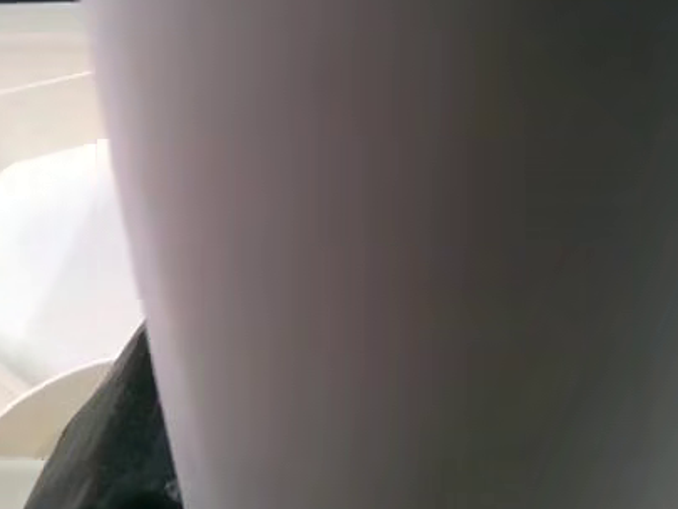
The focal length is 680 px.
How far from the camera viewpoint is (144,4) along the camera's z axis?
4.7 centimetres

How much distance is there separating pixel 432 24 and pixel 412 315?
0.021 m

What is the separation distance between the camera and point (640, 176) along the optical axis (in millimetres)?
46

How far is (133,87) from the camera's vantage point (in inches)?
2.03

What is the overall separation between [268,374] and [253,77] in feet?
0.081

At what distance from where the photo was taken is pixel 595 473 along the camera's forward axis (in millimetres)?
59

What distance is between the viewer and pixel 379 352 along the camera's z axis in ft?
0.174

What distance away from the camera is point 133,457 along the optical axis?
61 millimetres

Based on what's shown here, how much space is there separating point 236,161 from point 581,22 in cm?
2.5

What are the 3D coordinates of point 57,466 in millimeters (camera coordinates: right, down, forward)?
(-26, 19, 62)

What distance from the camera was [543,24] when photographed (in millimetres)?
40

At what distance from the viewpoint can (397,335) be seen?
0.052 meters

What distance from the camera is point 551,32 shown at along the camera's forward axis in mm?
40

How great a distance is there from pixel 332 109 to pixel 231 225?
0.012 m

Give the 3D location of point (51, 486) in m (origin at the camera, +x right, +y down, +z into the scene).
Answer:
(-0.026, 0.021, 0.061)

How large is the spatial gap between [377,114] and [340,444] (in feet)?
0.096

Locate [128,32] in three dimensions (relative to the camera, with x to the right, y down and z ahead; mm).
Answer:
(-16, -17, 50)

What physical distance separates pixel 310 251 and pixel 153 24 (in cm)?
2.0
